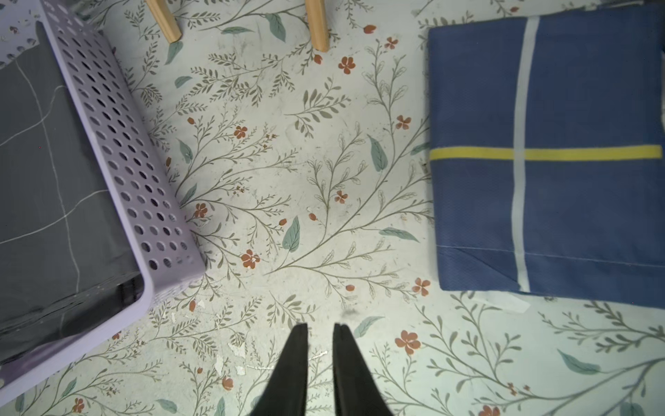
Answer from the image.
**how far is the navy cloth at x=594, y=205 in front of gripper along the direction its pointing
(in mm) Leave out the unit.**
97

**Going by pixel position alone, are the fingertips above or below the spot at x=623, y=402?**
above

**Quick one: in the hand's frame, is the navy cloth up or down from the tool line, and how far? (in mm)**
up by 8

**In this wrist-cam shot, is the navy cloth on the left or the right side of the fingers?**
right

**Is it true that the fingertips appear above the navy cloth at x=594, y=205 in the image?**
no

